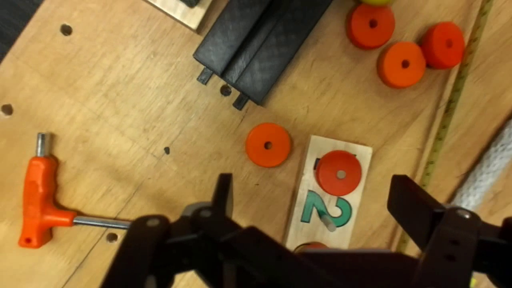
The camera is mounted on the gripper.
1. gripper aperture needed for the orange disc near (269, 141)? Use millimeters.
37 mm.
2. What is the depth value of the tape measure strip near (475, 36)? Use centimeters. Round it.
23 cm.
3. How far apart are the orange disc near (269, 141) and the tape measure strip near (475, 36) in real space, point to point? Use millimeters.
181 mm.
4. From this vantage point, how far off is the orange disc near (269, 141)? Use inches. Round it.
9 in.
